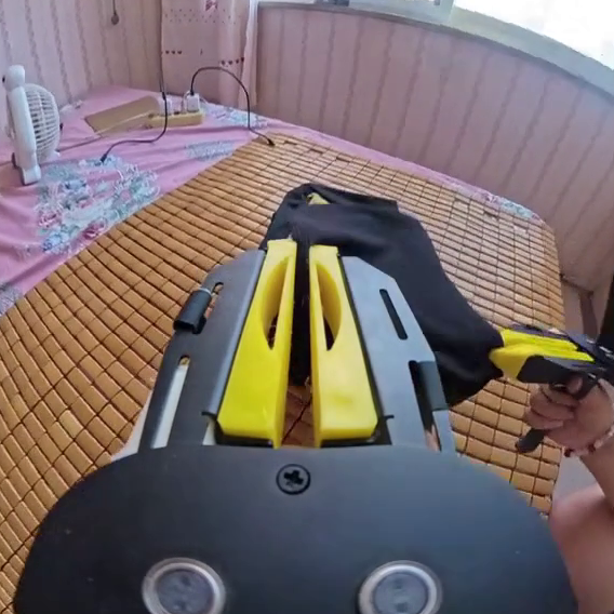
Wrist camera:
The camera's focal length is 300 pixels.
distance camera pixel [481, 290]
Approx. 24.0 inches

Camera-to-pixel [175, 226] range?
Approx. 26.0 inches

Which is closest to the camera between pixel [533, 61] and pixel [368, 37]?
Pixel [533, 61]

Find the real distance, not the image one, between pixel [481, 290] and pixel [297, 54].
Approx. 60.8 inches

